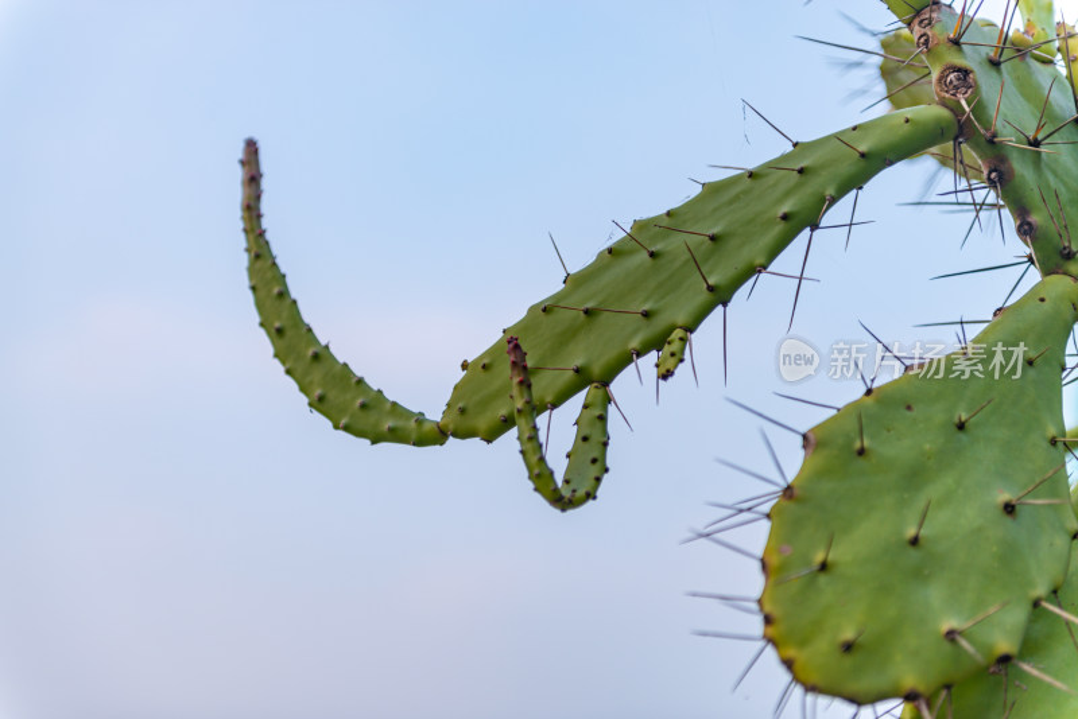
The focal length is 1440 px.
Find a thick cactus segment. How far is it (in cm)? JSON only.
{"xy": [682, 268], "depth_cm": 68.4}
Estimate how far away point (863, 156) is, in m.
0.676
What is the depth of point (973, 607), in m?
0.584
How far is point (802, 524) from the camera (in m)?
0.595
